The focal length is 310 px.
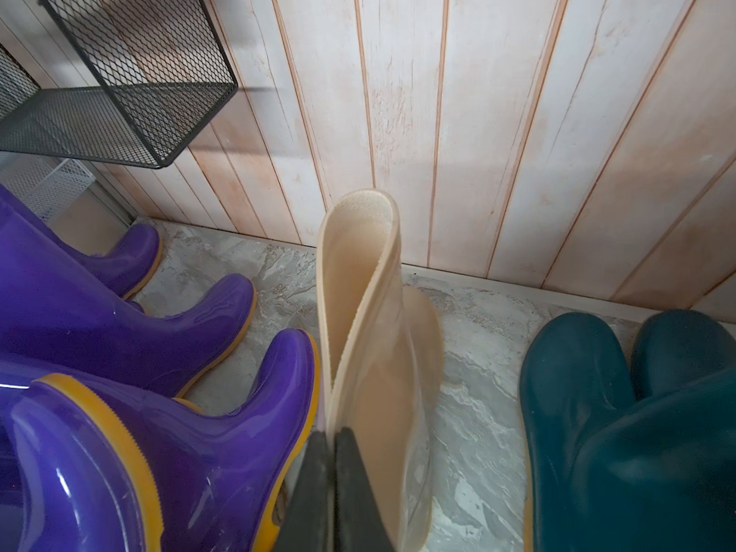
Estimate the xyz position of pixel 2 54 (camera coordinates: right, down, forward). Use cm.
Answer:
(-44.3, -25.2, 32.1)

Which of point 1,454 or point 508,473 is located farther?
point 508,473

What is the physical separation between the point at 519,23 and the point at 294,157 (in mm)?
264

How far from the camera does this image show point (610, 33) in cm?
23.2

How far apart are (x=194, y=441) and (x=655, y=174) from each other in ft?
1.426

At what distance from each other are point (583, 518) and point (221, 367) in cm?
39.6

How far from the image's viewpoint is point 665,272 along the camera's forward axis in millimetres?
354

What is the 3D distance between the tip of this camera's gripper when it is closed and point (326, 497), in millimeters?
30

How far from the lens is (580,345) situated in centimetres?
32.0

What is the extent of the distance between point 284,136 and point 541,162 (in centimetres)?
28.5

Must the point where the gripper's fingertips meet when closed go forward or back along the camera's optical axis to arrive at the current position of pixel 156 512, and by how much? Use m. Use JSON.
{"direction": "forward", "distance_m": 0.075}

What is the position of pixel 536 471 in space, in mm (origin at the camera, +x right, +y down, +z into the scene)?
(140, 154, 281)

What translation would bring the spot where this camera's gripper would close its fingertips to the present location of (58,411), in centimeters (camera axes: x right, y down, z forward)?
(-17.0, 2.5, 6.6)

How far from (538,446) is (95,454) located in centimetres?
32.9

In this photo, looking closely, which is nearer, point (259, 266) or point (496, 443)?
point (496, 443)

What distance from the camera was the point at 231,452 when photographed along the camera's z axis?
9.91 inches

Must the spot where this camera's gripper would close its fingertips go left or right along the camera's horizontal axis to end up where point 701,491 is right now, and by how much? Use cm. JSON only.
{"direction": "right", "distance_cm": 17.5}

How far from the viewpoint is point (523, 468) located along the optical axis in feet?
1.014

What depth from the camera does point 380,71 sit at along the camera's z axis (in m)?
0.294

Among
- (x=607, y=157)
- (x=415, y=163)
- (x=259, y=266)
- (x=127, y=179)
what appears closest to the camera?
(x=607, y=157)

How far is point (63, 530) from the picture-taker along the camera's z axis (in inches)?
5.83

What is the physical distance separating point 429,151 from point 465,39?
0.099 meters

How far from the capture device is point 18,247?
20.3cm

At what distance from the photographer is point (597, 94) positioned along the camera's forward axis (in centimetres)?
26.0

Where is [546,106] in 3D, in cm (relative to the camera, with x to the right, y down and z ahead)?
(14.7, -13.3, 27.6)

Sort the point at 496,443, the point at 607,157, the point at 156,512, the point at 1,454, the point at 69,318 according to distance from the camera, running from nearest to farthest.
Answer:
the point at 156,512 < the point at 1,454 < the point at 69,318 < the point at 607,157 < the point at 496,443
